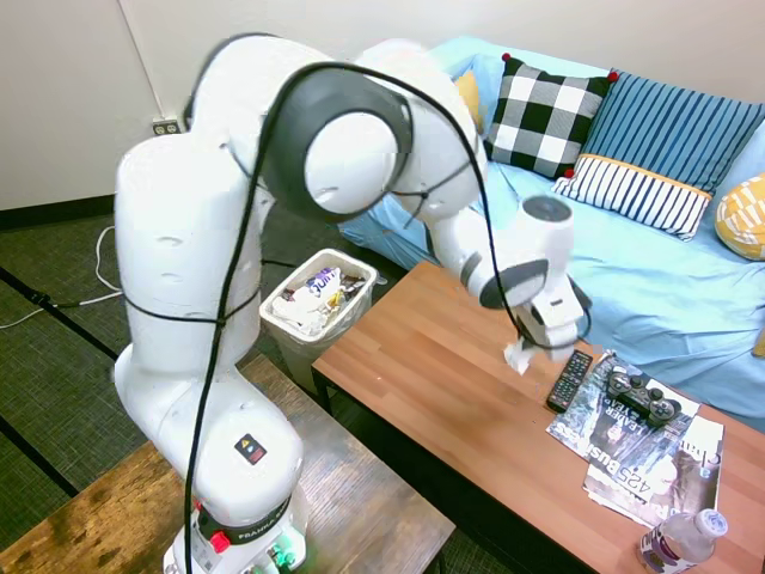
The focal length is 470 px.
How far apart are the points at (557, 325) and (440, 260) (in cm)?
20.7
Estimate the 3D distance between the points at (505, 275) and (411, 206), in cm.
20.9
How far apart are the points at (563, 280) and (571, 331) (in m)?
0.081
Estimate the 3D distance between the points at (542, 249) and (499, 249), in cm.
6.1
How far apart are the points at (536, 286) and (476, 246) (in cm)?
10.1
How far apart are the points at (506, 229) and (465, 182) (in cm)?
21.5
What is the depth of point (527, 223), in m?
0.635
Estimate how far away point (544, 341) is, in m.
0.771
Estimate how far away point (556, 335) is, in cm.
72.4
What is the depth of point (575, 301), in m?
0.713
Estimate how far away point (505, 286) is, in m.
0.631
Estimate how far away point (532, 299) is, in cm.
72.3
